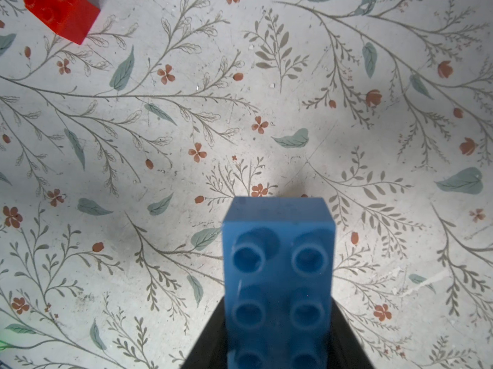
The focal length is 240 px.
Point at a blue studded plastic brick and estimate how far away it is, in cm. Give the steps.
Location: (277, 232)
Edges: (225, 293), (330, 293)
Span in the image = 330 − 225 = 105 px
Physical span ≈ 3.1 cm
Distance from the camera = focal length × physical span ÷ span in the image = 240 × 3.1 ÷ 105 = 7.1 cm
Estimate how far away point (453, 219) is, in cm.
18.1
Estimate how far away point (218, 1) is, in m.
0.180
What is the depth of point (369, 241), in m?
0.187
